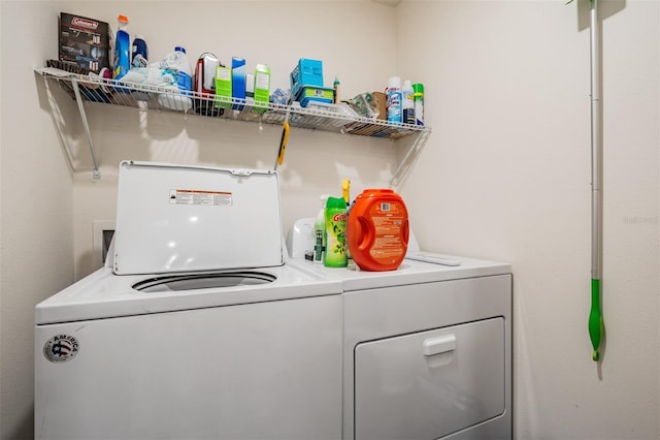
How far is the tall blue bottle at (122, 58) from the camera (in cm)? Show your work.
Edges: (124, 15), (120, 91)
Actual size ≈ 34.1 cm
Size in the image = √((124 − 120)² + (91 − 15)²) = 76 px
Focal length ≈ 320 px
Depth = focal length × actual size ÷ size in the image = 320 × 34.1 ÷ 76 = 143.6 cm
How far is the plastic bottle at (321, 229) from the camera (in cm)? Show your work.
Edges: (322, 196), (317, 262)
Actual size ≈ 31.7 cm
Size in the image = √((322 − 317)² + (262 − 196)²) = 66 px
Depth = focal length × actual size ÷ size in the image = 320 × 31.7 ÷ 66 = 153.7 cm
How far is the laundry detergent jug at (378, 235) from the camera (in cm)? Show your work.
Edges: (378, 188), (378, 271)
Actual size ≈ 33.3 cm
Size in the image = 271 − 188 = 83 px
Depth = focal length × actual size ÷ size in the image = 320 × 33.3 ÷ 83 = 128.4 cm
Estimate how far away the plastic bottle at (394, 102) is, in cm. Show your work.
Edges: (394, 76), (395, 123)
Actual size ≈ 27.7 cm
Size in the image = √((395 − 394)² + (123 − 76)²) = 47 px
Depth = focal length × actual size ÷ size in the image = 320 × 27.7 ÷ 47 = 188.6 cm
